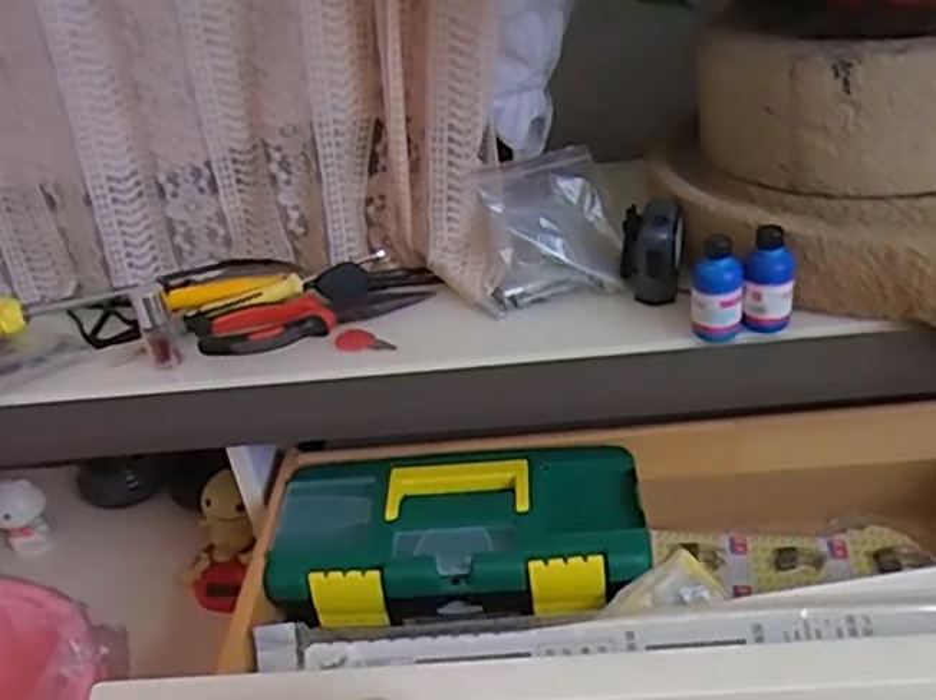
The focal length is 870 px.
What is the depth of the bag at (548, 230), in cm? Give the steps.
Endpoints: (536, 156), (562, 294)
Physical size ≈ 9.6 cm
Apparent size = sqrt((562 - 536)^2 + (294 - 156)^2) = 140 px
Distance from the camera = focal length * physical size / apparent size = 870 * 9.6 / 140 = 59.7 cm
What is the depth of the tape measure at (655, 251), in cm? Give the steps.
Endpoints: (655, 197), (647, 305)
Physical size ≈ 7.0 cm
Apparent size = sqrt((655 - 647)^2 + (305 - 197)^2) = 108 px
Distance from the camera = focal length * physical size / apparent size = 870 * 7.0 / 108 = 56.4 cm
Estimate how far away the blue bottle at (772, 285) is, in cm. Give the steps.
Endpoints: (769, 224), (769, 333)
Physical size ≈ 6.4 cm
Apparent size = 333 - 224 = 109 px
Distance from the camera = focal length * physical size / apparent size = 870 * 6.4 / 109 = 51.1 cm
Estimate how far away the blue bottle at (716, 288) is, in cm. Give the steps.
Endpoints: (716, 234), (716, 342)
Physical size ≈ 6.3 cm
Apparent size = 342 - 234 = 108 px
Distance from the camera = focal length * physical size / apparent size = 870 * 6.3 / 108 = 50.8 cm
